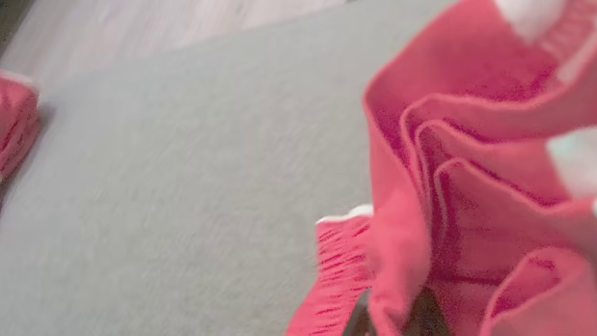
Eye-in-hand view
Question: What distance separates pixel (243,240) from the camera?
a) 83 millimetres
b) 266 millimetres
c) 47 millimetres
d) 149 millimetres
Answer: b

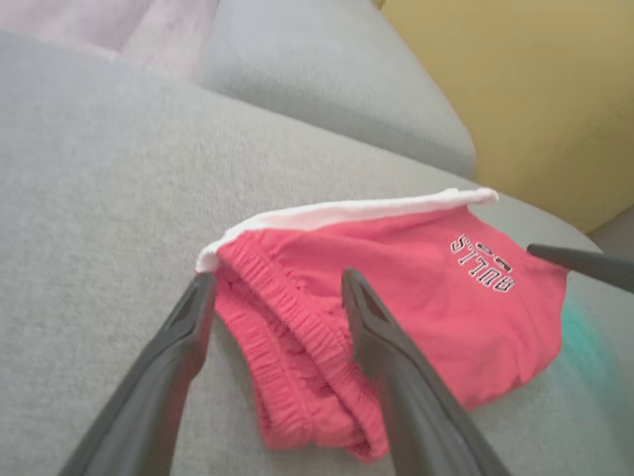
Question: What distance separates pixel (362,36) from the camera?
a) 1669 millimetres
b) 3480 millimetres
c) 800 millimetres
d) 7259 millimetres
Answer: c

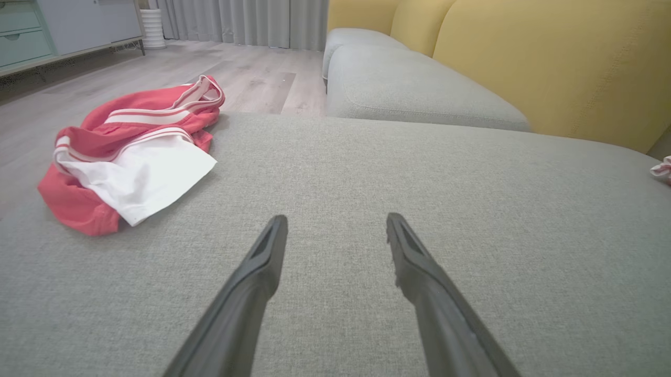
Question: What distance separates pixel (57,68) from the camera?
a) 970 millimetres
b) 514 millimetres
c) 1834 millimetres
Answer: c

